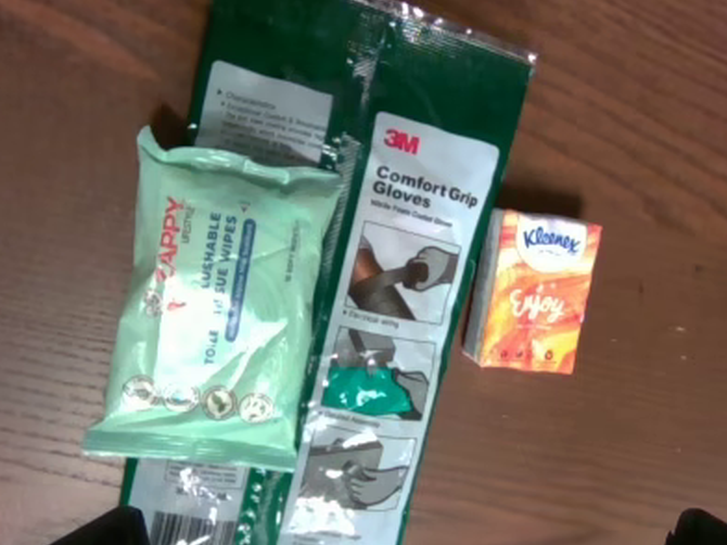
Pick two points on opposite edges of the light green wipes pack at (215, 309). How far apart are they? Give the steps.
True size ≈ 12.4 cm
Edges: (189, 458), (242, 157)
Size in the image = sqrt((242 - 189)^2 + (458 - 157)^2) = 306 px
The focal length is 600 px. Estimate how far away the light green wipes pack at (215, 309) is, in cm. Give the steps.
Depth = focal length * true size / size in the image = 600 * 12.4 / 306 = 24.3 cm
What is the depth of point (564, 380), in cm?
32.7
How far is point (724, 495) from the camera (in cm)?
38.1
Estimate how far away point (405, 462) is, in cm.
29.0
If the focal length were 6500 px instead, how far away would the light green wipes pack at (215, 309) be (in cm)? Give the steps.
Depth = focal length * true size / size in the image = 6500 * 12.4 / 306 = 263.4 cm
